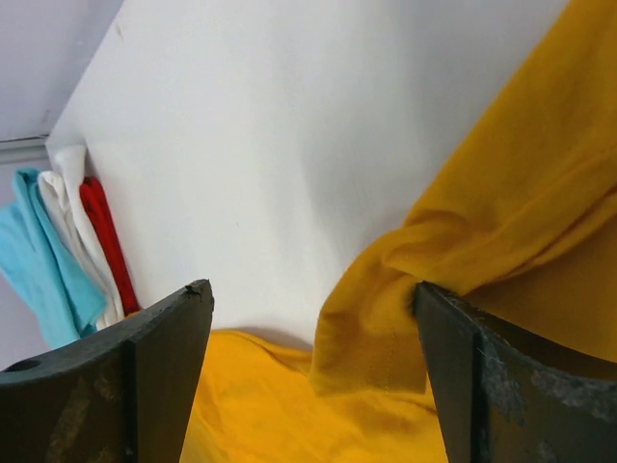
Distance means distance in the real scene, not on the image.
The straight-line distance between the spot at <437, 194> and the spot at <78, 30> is 35 centimeters.
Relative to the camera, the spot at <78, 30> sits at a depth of 35 centimeters.
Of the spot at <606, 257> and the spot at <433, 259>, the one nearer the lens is the spot at <606, 257>.
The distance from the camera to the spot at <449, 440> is 11 centimeters.
